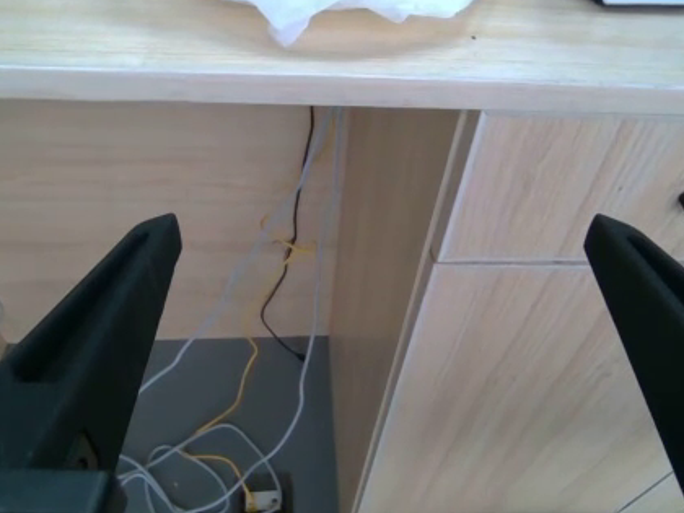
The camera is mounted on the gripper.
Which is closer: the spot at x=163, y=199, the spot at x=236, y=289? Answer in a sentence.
Between the spot at x=236, y=289 and the spot at x=163, y=199, the nearer to the camera turns out to be the spot at x=163, y=199.
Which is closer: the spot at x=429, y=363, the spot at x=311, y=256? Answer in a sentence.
Between the spot at x=311, y=256 and the spot at x=429, y=363, the nearer to the camera turns out to be the spot at x=429, y=363.
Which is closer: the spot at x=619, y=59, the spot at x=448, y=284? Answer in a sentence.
Between the spot at x=448, y=284 and the spot at x=619, y=59, the nearer to the camera turns out to be the spot at x=619, y=59.
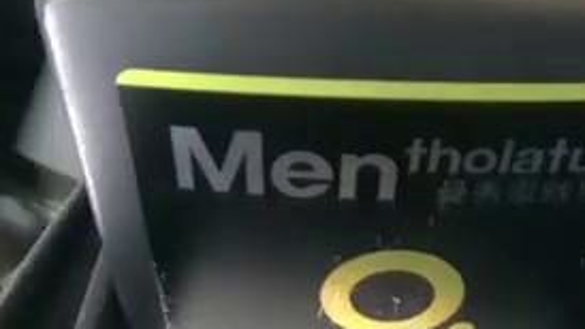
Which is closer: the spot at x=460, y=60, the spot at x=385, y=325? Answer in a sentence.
Between the spot at x=385, y=325 and the spot at x=460, y=60, the nearer to the camera turns out to be the spot at x=460, y=60.
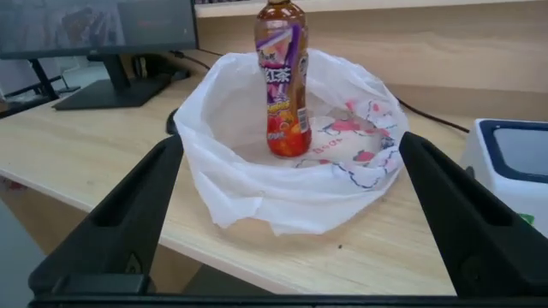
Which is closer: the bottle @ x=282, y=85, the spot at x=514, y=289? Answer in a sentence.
Between the spot at x=514, y=289 and the bottle @ x=282, y=85, the nearer to the camera turns out to be the spot at x=514, y=289.
